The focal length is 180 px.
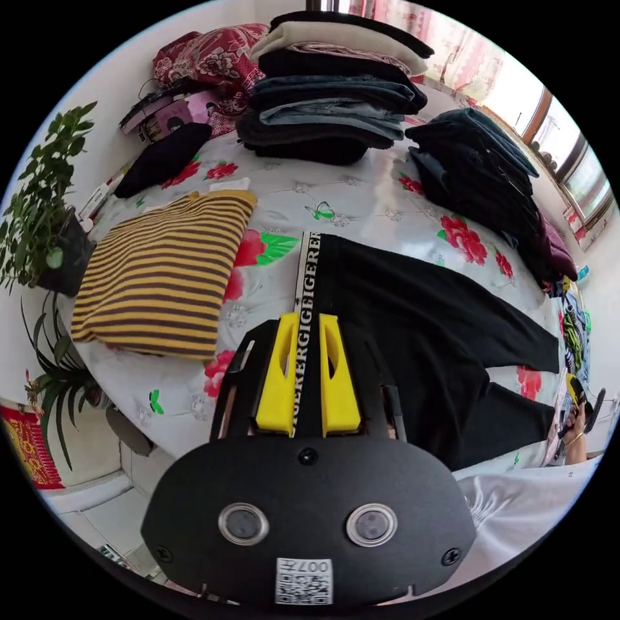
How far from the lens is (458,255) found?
1.132 ft

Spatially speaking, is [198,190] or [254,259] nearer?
[254,259]

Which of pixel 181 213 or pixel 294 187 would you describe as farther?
pixel 294 187

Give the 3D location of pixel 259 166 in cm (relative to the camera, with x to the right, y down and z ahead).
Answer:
(-14.8, -40.6, 39.1)

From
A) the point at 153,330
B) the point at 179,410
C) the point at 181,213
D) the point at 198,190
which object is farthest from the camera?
the point at 198,190

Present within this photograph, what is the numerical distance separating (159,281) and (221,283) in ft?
0.302

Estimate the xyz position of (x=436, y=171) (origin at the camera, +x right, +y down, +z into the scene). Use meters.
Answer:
(0.348, -0.402, 0.346)

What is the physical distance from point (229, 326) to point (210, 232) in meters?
0.155

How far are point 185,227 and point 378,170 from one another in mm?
524

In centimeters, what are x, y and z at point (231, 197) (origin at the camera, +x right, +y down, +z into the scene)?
(-15.2, -21.5, 27.6)

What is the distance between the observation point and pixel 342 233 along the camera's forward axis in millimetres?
331

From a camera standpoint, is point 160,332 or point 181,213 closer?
point 160,332

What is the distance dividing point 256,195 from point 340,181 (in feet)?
0.685

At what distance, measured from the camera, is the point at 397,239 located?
33.9 cm

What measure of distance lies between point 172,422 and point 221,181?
555 millimetres

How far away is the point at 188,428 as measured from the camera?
0.213m

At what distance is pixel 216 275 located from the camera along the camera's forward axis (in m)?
0.241

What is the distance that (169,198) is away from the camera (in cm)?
35.3

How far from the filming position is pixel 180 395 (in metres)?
0.229

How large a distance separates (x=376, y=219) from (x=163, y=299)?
0.417 m

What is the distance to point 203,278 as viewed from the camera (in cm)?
22.8

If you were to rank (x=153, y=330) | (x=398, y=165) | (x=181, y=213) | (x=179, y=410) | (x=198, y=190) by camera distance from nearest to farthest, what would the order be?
(x=153, y=330) → (x=179, y=410) → (x=181, y=213) → (x=198, y=190) → (x=398, y=165)

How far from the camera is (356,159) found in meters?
0.383
